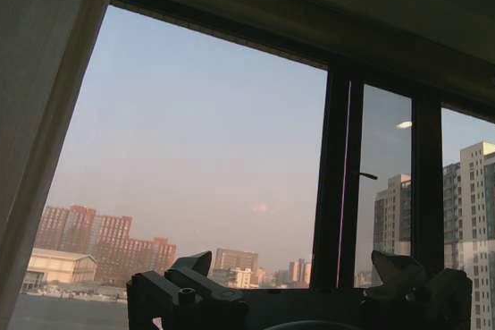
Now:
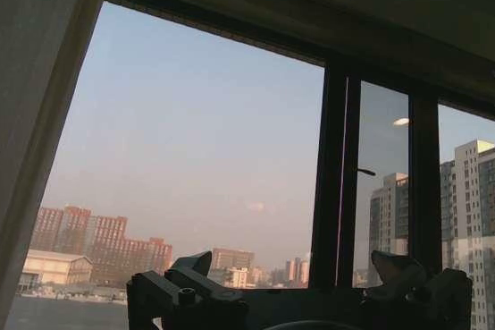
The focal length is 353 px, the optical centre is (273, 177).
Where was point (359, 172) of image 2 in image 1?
[361, 175]
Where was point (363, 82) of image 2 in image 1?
[366, 86]
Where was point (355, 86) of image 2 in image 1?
[357, 89]
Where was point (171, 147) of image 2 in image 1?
[174, 148]
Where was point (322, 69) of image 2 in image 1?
[324, 72]
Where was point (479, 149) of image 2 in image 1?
[485, 152]
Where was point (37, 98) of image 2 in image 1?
[42, 101]
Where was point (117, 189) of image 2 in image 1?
[121, 190]
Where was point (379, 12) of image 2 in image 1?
[381, 15]
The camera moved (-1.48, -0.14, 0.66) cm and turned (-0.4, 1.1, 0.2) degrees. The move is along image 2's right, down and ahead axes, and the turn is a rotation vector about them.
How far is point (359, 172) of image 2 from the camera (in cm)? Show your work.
Match in image 1: (361, 175)
Lens distortion: small
Corrected for the turn = (361, 175) rotated by (0.4, -1.1, -0.2) degrees = (354, 172)
Parallax in x = 354 - 359 = -5 px, too small to triangulate
Depth by eye ~ 122.7 cm
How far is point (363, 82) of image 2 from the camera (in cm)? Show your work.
Match in image 1: (366, 86)
Lens distortion: small
Corrected for the turn = (366, 86) rotated by (0.4, -1.1, -0.2) degrees = (359, 84)
Parallax in x = 359 - 363 = -4 px, too small to triangulate
Depth by eye ~ 130.9 cm
